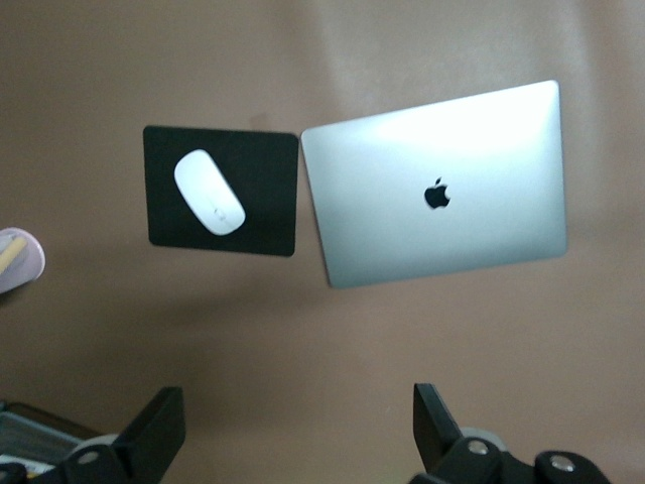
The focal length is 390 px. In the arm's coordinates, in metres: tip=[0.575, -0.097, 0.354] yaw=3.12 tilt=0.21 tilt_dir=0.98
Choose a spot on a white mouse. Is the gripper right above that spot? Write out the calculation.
White mouse: at (210, 192)
Where the gripper would land: (347, 223)
Error right in the picture ≈ -0.174 m
Error up in the picture ≈ 0.043 m
Picture right, in the arm's axes = (cos(yaw), sin(yaw)) = (cos(3.12), sin(3.12)) = (-1.000, 0.022)
Picture up, in the arm's axes = (-sin(yaw), cos(yaw)) = (-0.022, -1.000)
Move = error right * picture right + error up * picture up = -0.174 * (-1.000, 0.022) + 0.043 * (-0.022, -1.000) = (0.173, -0.047) m
Goal = tip + move = (0.575, -0.097) + (0.173, -0.047) = (0.748, -0.144) m
Length of the move = sqrt(0.173^2 + (-0.047)^2) = 0.179 m
Lined up (within 0.02 m)? 0.179 >= 0.02, so no
